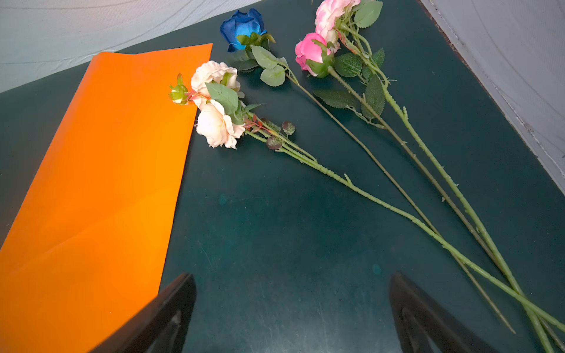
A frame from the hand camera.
Is the gripper currently to the right of the blue rose, so that it must move left? Answer yes or no.
Answer:
Yes.
Is the gripper currently to the right of the leaf at <348, 65>, so that it must move left? Answer yes or no.
Answer:
No.
Is the gripper currently to the right of the stem at <295, 81>, so that it must move left? Answer yes or no.
Answer:
No.
How far is the leaf at <348, 65> beyond where the jaws currently end, along the gripper axis?
Answer:
29.8 centimetres.
